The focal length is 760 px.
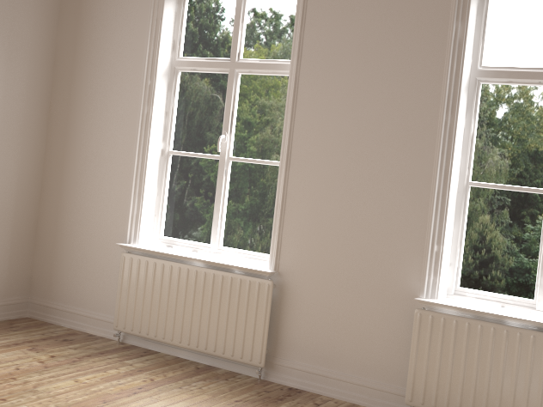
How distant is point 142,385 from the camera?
4355mm

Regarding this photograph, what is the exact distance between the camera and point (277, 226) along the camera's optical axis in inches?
185

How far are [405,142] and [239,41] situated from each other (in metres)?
1.48

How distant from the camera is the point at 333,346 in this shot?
449 centimetres

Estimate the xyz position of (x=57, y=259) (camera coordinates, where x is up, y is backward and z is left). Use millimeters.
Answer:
(-408, -5674, 1559)

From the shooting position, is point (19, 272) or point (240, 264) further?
point (19, 272)

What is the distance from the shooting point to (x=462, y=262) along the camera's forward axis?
430cm

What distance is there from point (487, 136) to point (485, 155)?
11 cm

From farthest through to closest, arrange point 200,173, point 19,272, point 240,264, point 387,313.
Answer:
point 19,272 > point 200,173 > point 240,264 > point 387,313

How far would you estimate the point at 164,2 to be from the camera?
206 inches

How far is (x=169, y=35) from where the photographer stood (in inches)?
210

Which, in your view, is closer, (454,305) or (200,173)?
(454,305)

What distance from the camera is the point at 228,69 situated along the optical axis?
513 cm

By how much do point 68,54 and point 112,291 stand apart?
177 cm

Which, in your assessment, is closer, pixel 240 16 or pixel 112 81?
pixel 240 16

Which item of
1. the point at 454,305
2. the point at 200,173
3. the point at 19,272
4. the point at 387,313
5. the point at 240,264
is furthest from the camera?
the point at 19,272

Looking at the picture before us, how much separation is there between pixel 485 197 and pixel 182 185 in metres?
2.14

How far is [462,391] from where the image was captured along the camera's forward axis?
3996 mm

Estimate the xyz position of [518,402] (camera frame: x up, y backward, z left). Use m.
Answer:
(-1.01, -3.85, -1.26)

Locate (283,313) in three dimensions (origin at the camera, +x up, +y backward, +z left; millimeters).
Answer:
(-671, -4666, -78)

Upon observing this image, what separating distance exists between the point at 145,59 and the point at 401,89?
1.91 metres

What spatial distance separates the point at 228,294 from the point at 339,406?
99cm

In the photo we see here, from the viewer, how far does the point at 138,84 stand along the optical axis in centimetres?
530
